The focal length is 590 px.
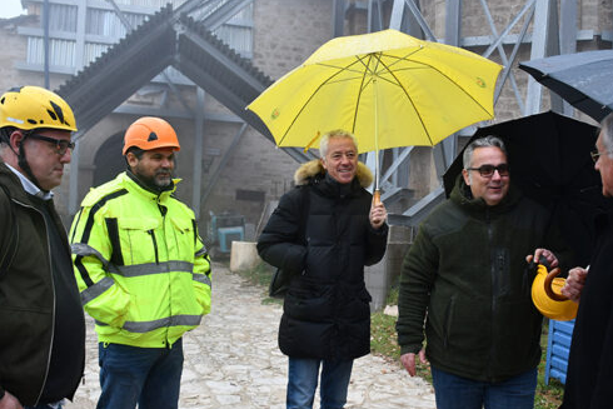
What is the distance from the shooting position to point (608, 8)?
890 centimetres

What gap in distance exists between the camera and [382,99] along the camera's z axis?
3.52 metres

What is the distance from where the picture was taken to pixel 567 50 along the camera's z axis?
23.6 feet

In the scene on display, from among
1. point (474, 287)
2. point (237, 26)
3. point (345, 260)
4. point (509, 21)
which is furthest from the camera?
point (237, 26)

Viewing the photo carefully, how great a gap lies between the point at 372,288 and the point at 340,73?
18.7 feet

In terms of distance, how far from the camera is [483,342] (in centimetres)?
259

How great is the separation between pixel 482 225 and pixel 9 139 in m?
1.96

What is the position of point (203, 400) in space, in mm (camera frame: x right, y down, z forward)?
(-905, 1732, 5229)

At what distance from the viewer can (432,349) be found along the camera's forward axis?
274cm

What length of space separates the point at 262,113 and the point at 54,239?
5.00 ft

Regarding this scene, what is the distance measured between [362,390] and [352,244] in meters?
2.74

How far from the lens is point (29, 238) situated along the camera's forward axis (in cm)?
211

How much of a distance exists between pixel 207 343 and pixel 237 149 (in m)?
10.0

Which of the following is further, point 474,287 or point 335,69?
point 335,69

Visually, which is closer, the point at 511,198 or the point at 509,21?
the point at 511,198

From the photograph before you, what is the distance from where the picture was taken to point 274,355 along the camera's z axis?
22.2ft

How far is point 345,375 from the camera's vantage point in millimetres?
3260

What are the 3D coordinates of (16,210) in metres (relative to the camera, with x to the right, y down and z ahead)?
(-0.98, 0.02, 2.10)

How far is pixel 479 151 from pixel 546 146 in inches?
12.6

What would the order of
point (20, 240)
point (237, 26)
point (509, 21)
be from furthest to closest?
point (237, 26) → point (509, 21) → point (20, 240)

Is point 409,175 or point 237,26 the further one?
point 237,26

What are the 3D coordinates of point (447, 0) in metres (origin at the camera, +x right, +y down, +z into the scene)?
(2.24, -3.23, 9.43)

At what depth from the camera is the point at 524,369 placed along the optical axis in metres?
2.59
